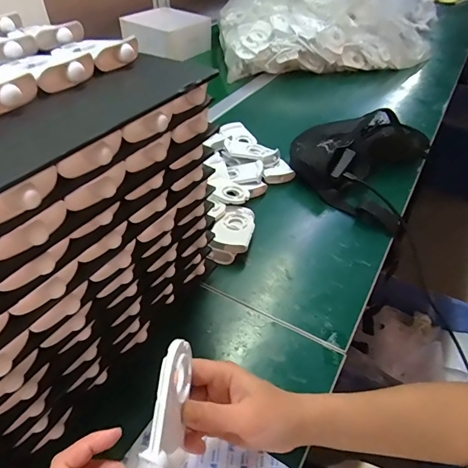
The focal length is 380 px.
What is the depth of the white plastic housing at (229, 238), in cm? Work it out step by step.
Opposite edges: (228, 206), (228, 265)
True span ~ 8.7 cm
Span in pixels = 265 - 206 = 59 px
Depth = focal length * true span / span in pixels = 380 * 8.7 / 59 = 56.0 cm
